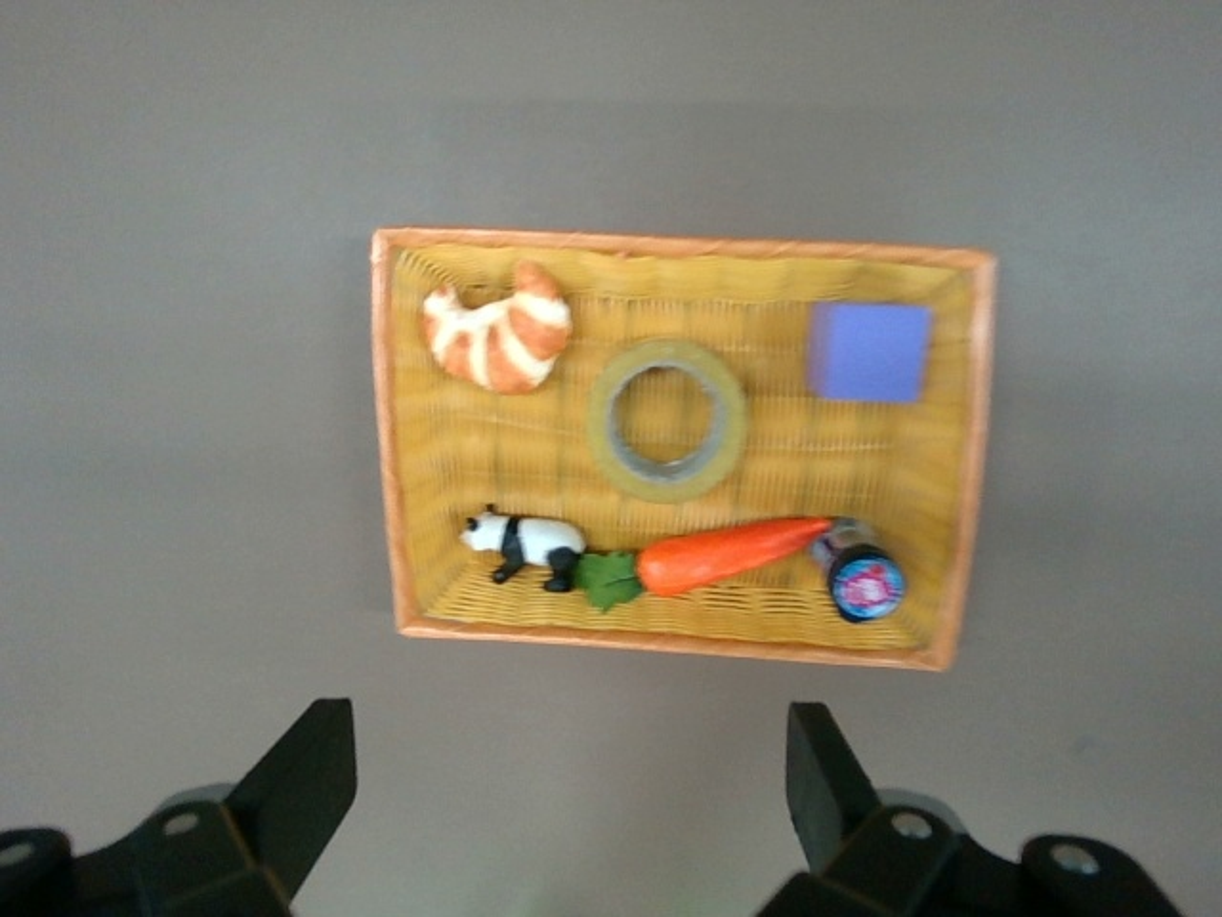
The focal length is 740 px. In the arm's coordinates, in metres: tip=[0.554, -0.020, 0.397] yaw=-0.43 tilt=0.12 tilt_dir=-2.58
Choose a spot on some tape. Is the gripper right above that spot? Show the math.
Tape: pixel (659, 482)
Where the gripper would land: (638, 448)
Error right in the picture: about 0.016 m
Error up in the picture: about -0.016 m
Picture right, in the arm's axes = (cos(yaw), sin(yaw)) = (cos(-0.43), sin(-0.43)) = (0.909, -0.417)
Picture up, in the arm's axes = (-sin(yaw), cos(yaw)) = (0.417, 0.909)
Move = error right * picture right + error up * picture up = 0.016 * (0.909, -0.417) + (-0.016) * (0.417, 0.909) = (0.008, -0.021) m
New position = tip + move = (0.554, -0.020) + (0.008, -0.021) = (0.562, -0.041) m
Distance to move = sqrt(0.008^2 + (-0.021)^2) = 0.022 m
Lined up (within 0.02 m)? 0.022 >= 0.02, so no
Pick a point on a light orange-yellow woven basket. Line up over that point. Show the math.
Light orange-yellow woven basket: pixel (898, 467)
Where the gripper would land: (638, 448)
Error right in the picture: about 0.191 m
Error up in the picture: about -0.014 m
Picture right, in the arm's axes = (cos(yaw), sin(yaw)) = (cos(-0.43), sin(-0.43)) = (0.909, -0.417)
Picture up, in the arm's axes = (-sin(yaw), cos(yaw)) = (0.417, 0.909)
Move = error right * picture right + error up * picture up = 0.191 * (0.909, -0.417) + (-0.014) * (0.417, 0.909) = (0.168, -0.092) m
New position = tip + move = (0.554, -0.020) + (0.168, -0.092) = (0.722, -0.112) m
Distance to move = sqrt(0.168^2 + (-0.092)^2) = 0.192 m
Lined up before moving (within 0.02 m)? 0.192 >= 0.02, so no
